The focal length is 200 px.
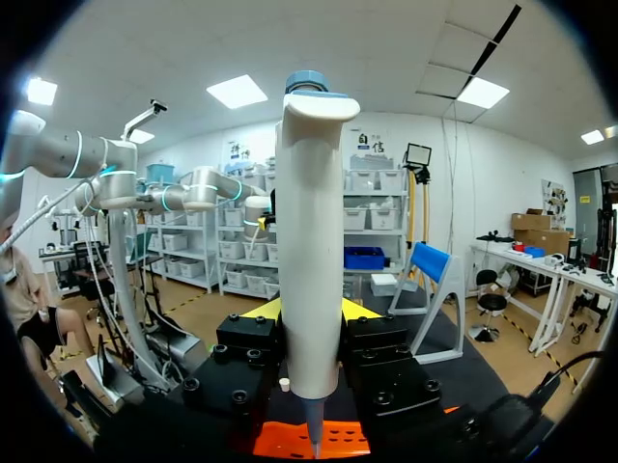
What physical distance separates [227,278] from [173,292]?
37.51 inches

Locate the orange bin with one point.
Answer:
[291, 439]

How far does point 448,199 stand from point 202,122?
3961 mm

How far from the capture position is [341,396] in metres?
0.293

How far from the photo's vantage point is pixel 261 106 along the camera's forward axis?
2467 millimetres

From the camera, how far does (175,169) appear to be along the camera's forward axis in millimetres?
3282

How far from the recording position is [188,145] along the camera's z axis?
3.213 m

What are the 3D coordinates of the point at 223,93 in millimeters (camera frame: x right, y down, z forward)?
(-1091, -1611, 1926)

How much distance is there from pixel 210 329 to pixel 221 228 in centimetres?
130.5

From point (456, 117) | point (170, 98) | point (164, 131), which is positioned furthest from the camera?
point (164, 131)

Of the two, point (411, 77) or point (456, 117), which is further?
point (456, 117)

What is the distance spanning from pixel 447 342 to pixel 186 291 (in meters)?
3.152

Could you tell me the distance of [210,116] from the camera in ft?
8.323

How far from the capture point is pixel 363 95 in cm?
216.7

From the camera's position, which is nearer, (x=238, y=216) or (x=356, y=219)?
(x=356, y=219)

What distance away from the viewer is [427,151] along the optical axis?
1.745 metres

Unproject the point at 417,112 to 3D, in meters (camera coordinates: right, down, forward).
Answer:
(1.516, -1.641, 2.349)

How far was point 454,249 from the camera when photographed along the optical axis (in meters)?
2.392

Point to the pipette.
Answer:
(309, 242)

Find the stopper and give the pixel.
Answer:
[285,385]
